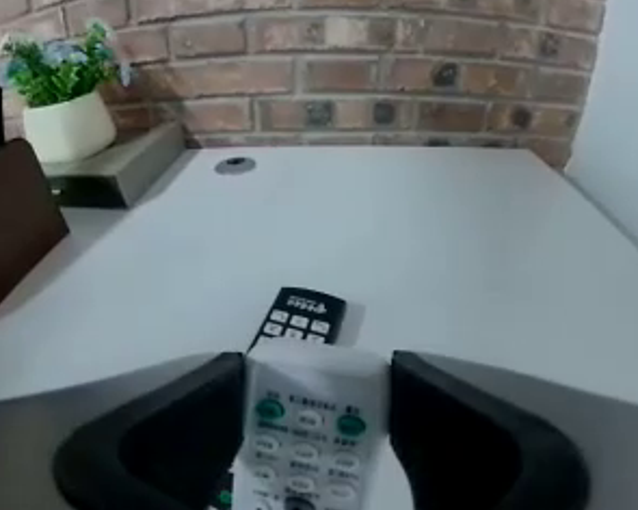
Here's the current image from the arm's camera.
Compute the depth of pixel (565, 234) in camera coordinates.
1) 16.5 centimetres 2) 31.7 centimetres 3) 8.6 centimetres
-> 2
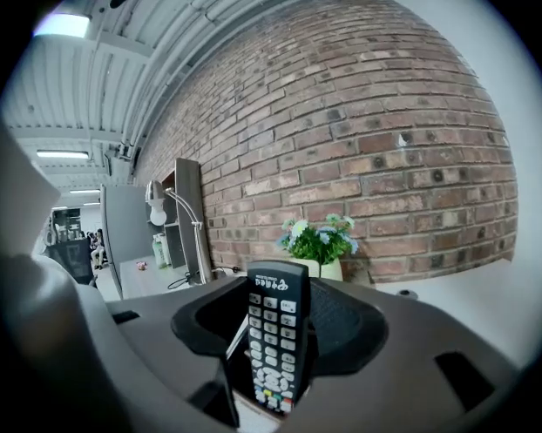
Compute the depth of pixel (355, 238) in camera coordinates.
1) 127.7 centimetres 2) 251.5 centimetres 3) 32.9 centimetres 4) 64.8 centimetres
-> 3
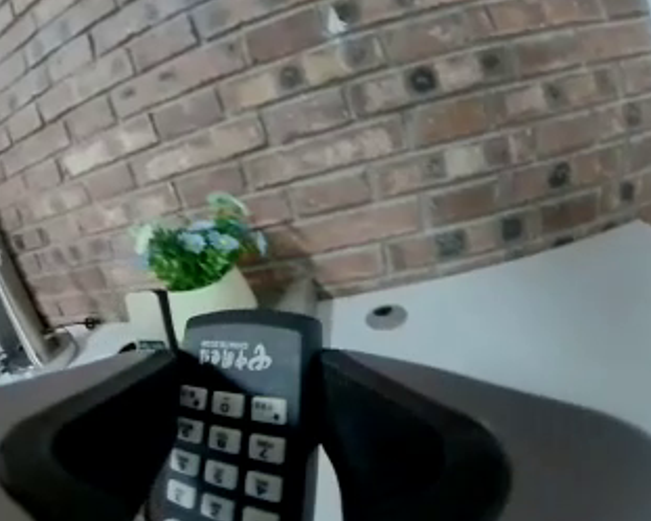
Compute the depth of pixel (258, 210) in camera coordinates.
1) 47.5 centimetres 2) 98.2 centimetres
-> 1
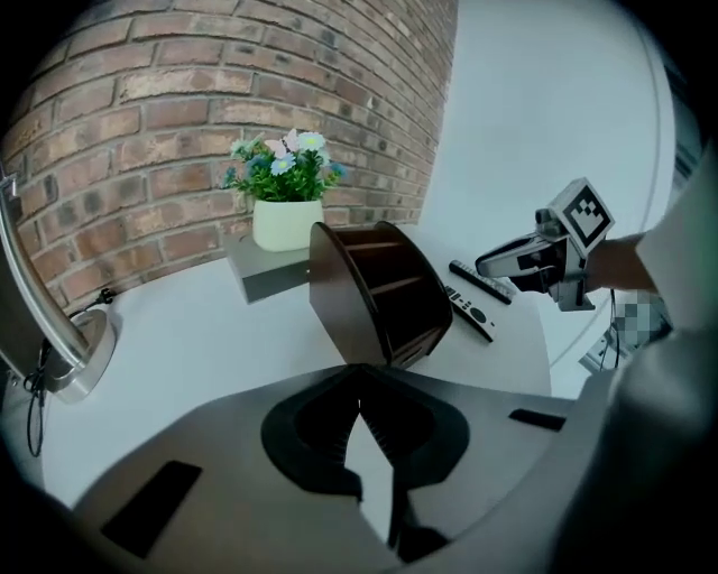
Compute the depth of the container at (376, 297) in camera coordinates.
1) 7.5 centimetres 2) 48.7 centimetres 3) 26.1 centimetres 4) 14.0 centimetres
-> 4
